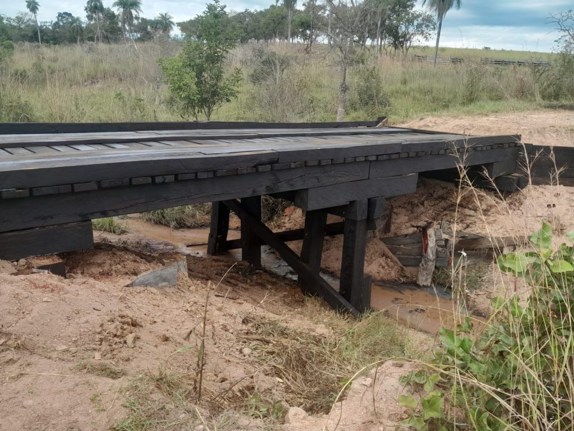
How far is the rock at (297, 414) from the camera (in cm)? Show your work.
Opposite edges: (285, 415), (307, 415)
Physical size ≈ 10.2 cm
Apparent size = 307 - 285 = 22 px
Focal length ≈ 460 px
Distance = focal length * physical size / apparent size = 460 * 10.2 / 22 = 213.3 cm
